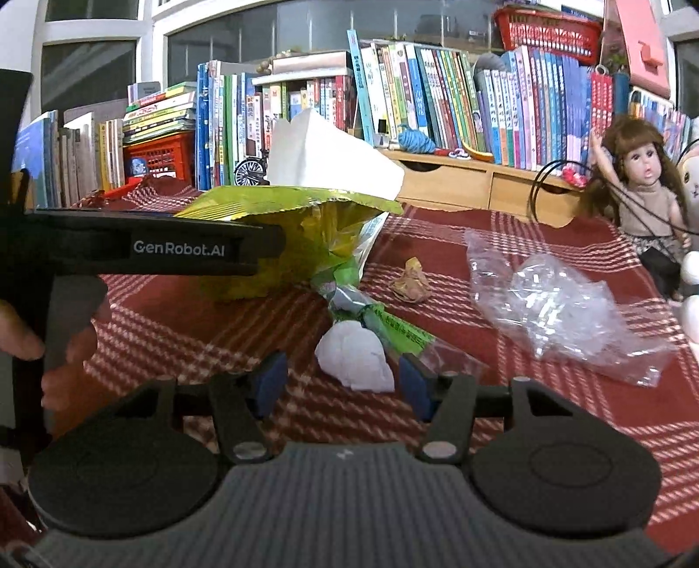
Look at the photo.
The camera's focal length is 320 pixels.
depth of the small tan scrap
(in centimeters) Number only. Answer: 27.5
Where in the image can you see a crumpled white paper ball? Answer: (x=356, y=358)
